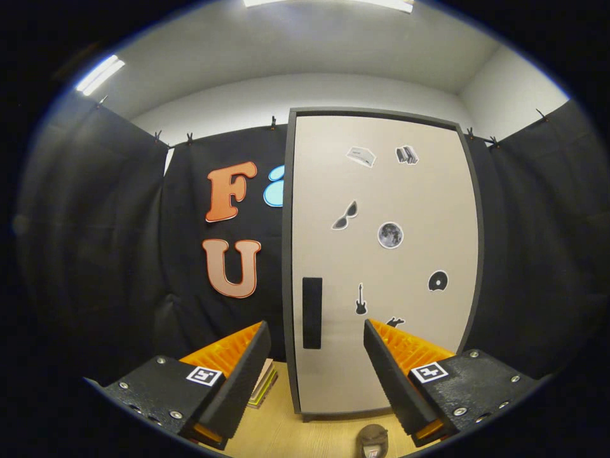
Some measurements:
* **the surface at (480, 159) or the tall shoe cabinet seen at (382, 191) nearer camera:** the tall shoe cabinet seen at (382, 191)
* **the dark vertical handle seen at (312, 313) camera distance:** 30.1 cm
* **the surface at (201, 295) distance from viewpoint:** 89.4 cm
